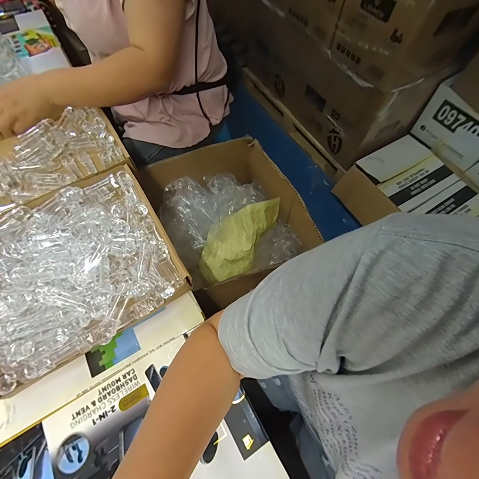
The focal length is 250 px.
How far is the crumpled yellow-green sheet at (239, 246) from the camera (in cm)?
65.2
